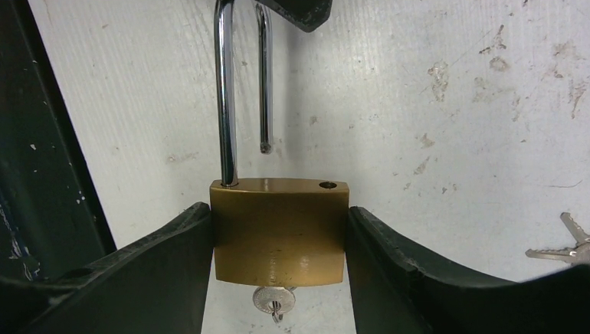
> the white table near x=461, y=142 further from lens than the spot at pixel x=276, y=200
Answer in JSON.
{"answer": true}
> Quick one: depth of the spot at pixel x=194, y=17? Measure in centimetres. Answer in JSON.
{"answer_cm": 19.0}
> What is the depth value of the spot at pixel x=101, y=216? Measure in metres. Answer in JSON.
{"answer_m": 0.227}
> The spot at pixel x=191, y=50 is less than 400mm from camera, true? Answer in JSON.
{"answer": true}
